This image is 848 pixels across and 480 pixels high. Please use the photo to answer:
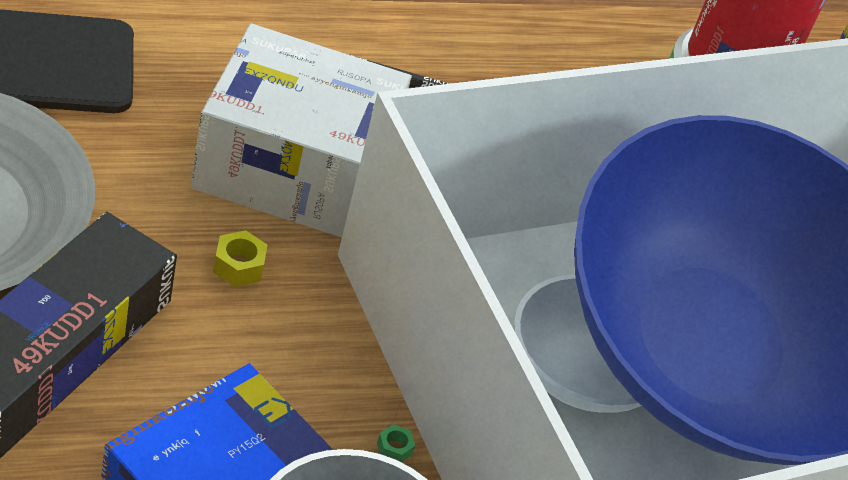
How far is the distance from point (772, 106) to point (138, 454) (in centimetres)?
41.8

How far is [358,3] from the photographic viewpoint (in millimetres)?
1053

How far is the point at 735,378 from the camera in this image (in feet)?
2.793

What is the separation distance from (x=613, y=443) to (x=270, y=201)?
0.749ft

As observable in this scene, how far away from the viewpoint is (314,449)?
772 mm

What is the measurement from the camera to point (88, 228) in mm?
824

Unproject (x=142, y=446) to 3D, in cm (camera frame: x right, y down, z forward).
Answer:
(-12.9, 9.5, 75.3)

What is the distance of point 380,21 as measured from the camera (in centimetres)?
104.5

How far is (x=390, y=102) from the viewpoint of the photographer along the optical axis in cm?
81.0

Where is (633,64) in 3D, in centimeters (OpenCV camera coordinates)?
(11.1, -9.3, 87.1)

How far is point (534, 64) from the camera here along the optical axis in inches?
41.22

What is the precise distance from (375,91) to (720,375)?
0.797 feet

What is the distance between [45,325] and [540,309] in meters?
0.262

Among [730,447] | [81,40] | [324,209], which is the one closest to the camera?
[730,447]

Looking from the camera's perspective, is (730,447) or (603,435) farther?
(603,435)

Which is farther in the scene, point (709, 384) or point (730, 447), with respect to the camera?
point (709, 384)

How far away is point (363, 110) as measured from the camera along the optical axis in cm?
89.5
